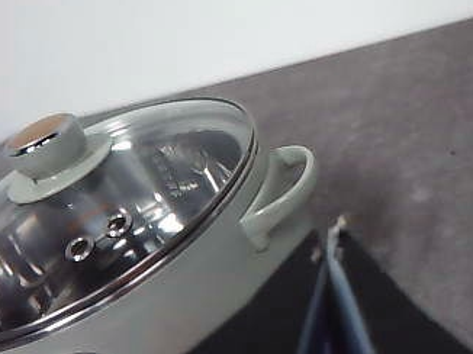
<question>Where do I need to move, side to side and up and down, to be pointing at the pot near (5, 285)? A rough figure will do.</question>
<answer>Slide 23 cm to the left and 21 cm down.</answer>
<question>Find the depth of the pot. A rough figure will do.</question>
<answer>48 cm, roughly.</answer>
